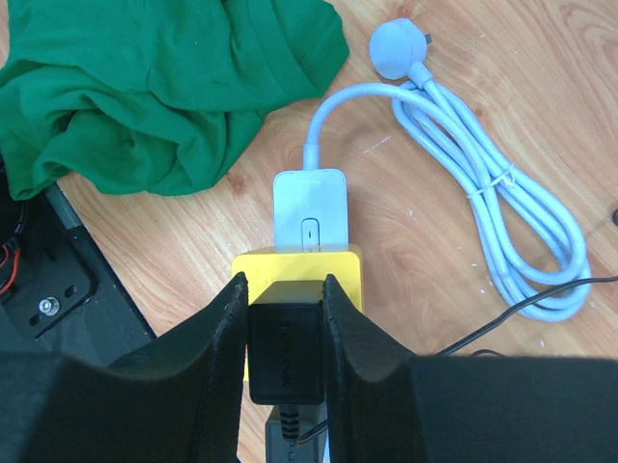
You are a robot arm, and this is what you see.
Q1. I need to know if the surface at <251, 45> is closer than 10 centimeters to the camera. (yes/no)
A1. No

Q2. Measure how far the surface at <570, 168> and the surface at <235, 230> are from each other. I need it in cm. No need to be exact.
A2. 23 centimeters

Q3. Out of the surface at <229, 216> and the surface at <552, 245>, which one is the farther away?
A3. The surface at <229, 216>

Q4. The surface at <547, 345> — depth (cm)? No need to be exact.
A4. 27 centimeters

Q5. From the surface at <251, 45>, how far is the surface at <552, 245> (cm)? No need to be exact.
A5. 23 centimeters

